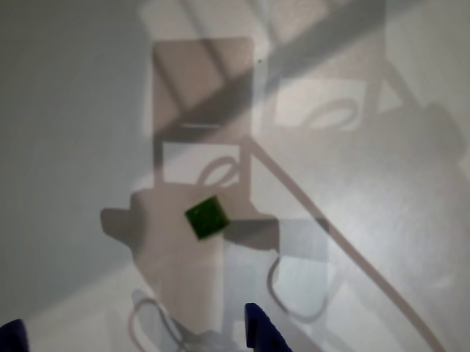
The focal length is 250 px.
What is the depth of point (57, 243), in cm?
16.2
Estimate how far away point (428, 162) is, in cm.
10.9
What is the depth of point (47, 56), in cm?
14.8
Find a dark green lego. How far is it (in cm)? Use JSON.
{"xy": [206, 217], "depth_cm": 13.5}
